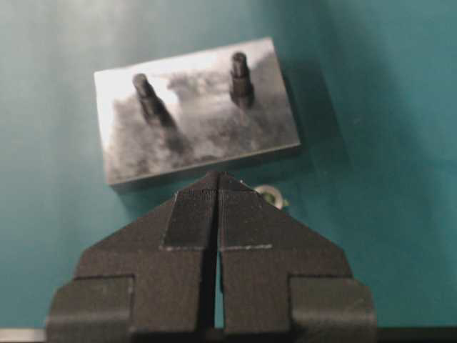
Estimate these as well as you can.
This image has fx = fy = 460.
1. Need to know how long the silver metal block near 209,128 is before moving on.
The estimated length of the silver metal block near 209,128 is 14.5 cm.
